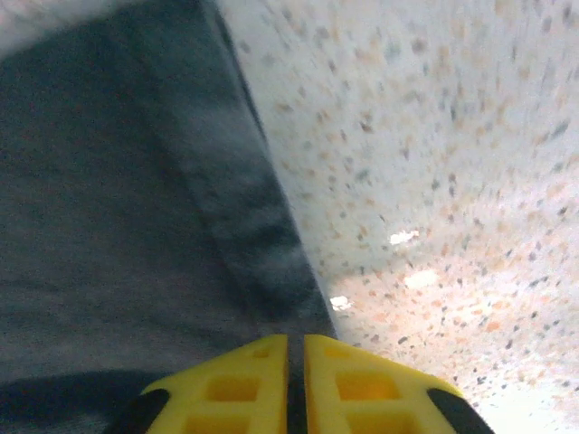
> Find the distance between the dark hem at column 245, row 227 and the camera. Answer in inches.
It's roughly 3.9 in from the lens.
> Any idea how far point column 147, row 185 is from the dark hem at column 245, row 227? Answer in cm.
Just about 2.9 cm.
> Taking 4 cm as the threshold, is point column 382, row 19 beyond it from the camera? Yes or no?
yes
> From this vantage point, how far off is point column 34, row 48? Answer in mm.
Looks like 85 mm.
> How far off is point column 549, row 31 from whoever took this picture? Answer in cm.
I'd say 8.4 cm.
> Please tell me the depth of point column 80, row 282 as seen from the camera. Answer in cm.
About 10.5 cm from the camera.
